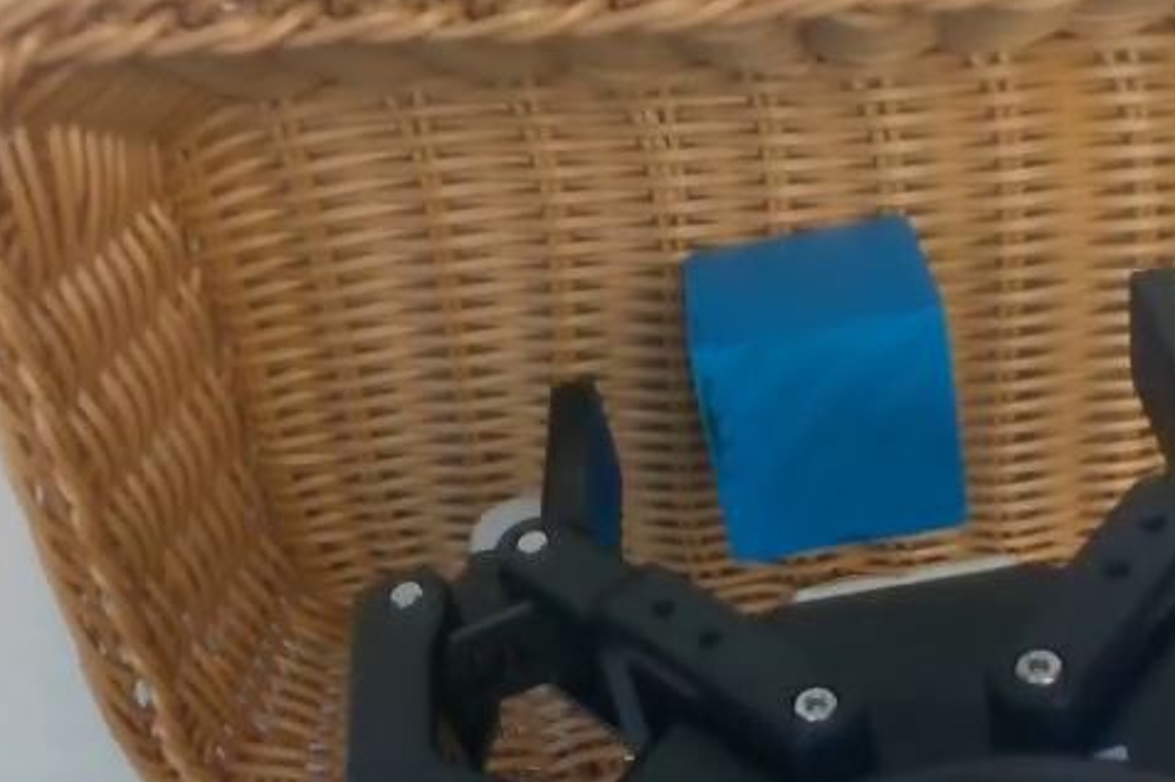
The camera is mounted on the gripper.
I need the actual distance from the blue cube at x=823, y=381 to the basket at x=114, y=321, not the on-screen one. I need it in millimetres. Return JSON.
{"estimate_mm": 144}
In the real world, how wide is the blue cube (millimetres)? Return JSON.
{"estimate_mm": 49}
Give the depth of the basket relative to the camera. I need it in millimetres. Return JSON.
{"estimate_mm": 307}
